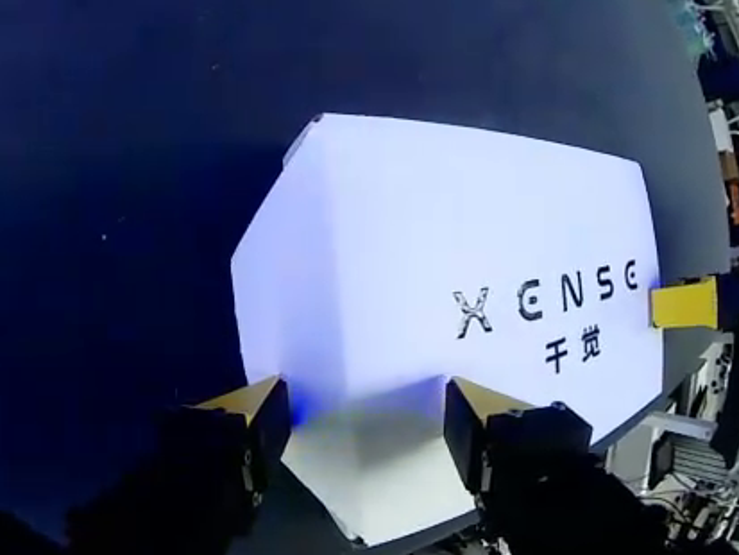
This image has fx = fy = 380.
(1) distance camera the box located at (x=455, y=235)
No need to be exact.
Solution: 12 cm
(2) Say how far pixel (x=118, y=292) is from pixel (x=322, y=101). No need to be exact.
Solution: 11 cm
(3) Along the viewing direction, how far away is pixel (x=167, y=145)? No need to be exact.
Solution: 12 cm
